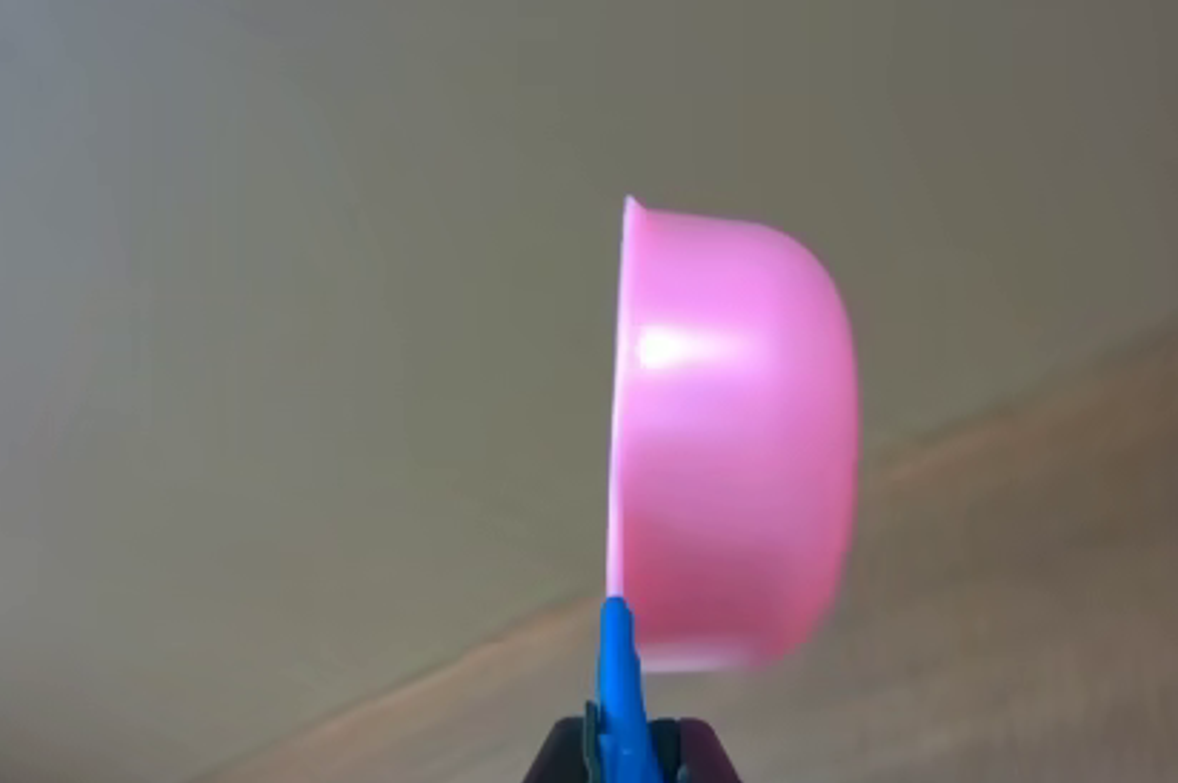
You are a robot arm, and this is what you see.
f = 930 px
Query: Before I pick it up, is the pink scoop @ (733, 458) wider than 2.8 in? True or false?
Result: False
